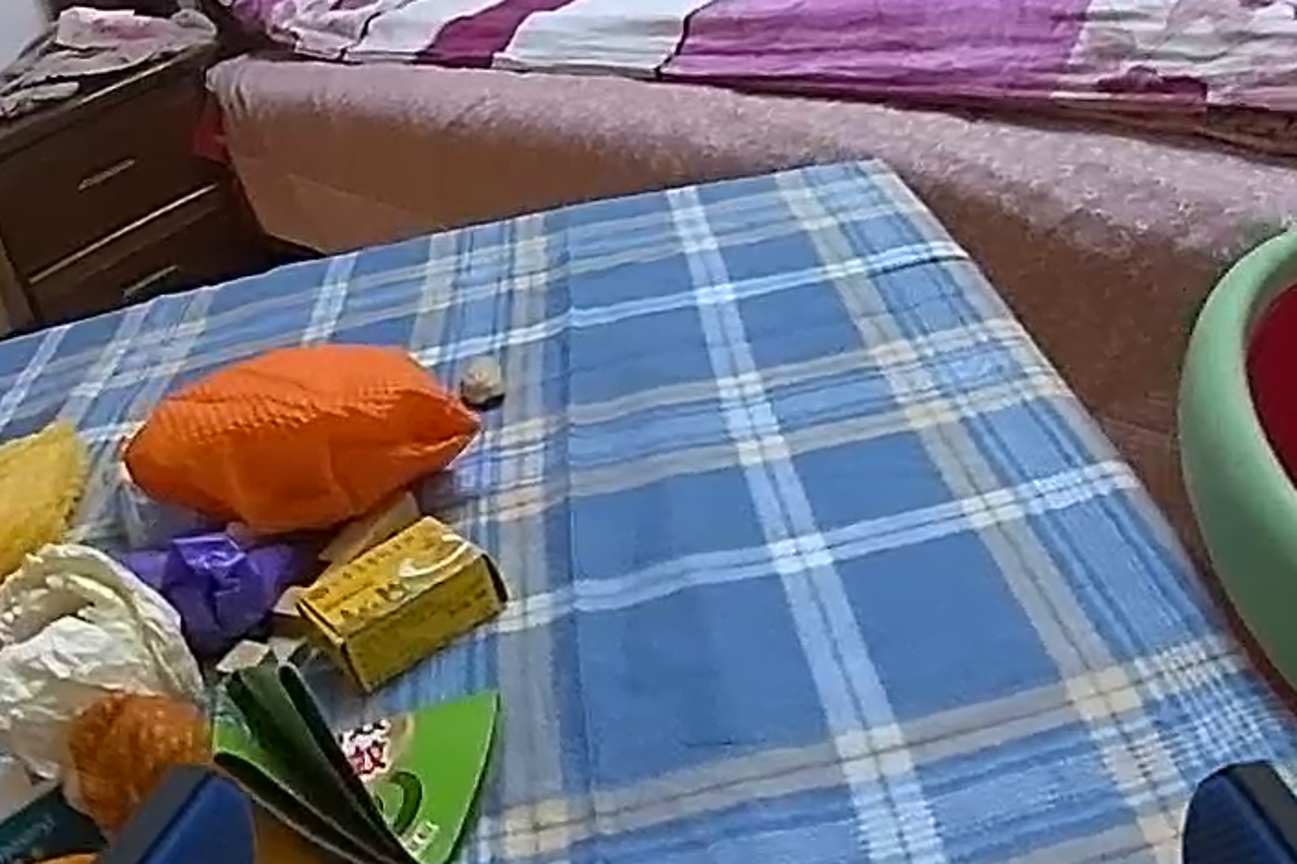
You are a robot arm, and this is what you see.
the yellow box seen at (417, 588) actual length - 4 cm
